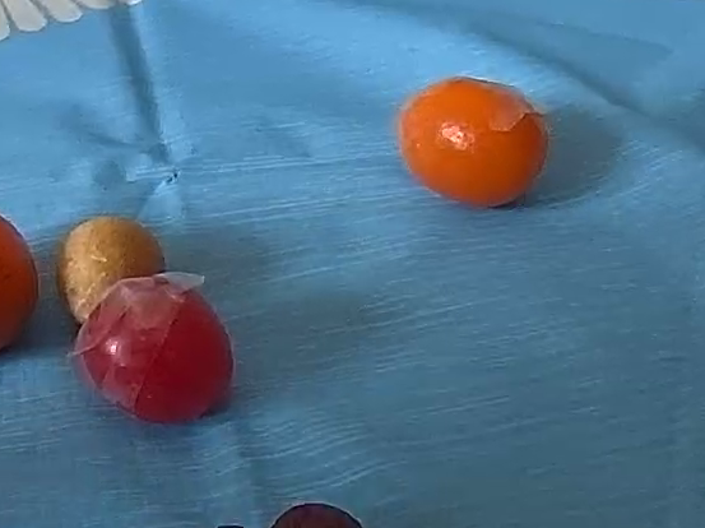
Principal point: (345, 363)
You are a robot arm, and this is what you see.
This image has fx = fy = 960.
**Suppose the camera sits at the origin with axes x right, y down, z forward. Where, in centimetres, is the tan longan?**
(-4.7, -1.5, 21.2)

